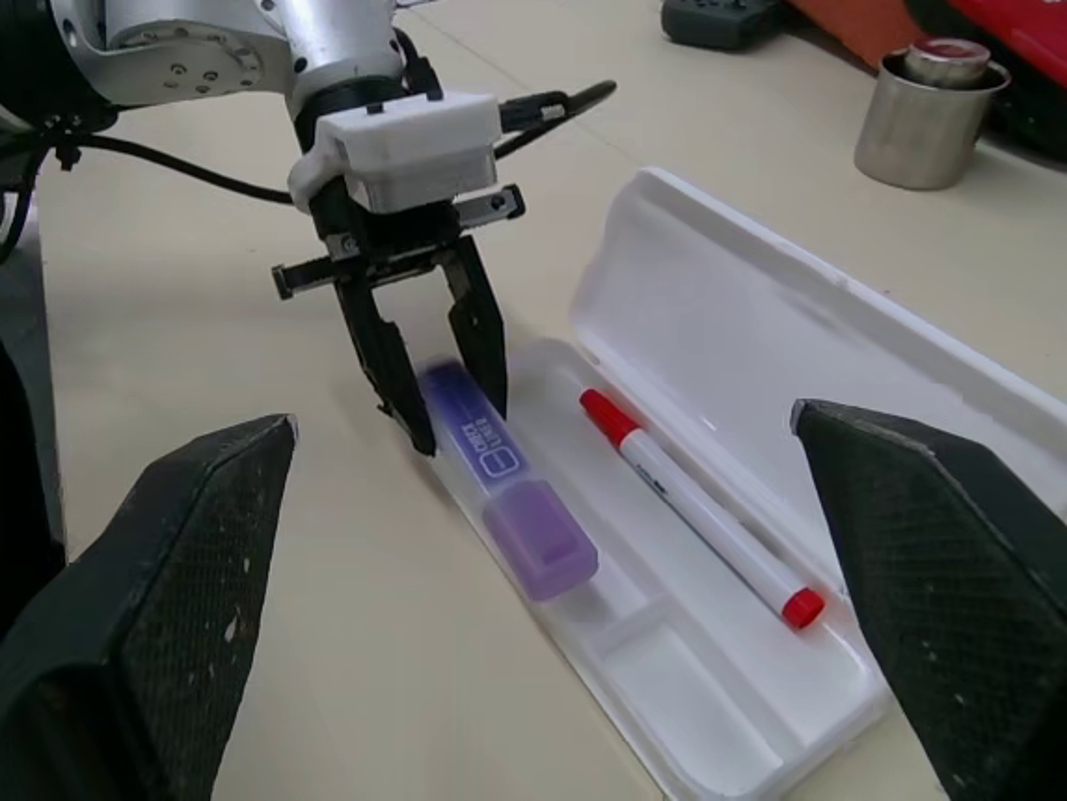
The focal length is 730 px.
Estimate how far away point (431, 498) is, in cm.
30.8
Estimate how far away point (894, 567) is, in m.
0.078
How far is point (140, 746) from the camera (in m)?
0.059
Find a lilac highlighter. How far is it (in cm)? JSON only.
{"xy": [483, 466], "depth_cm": 27.5}
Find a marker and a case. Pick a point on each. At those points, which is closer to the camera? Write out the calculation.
Marker: pixel (773, 582), depth: about 26.1 cm
Case: pixel (712, 325), depth: about 29.0 cm
Depths: 26.1 < 29.0
Closer: marker
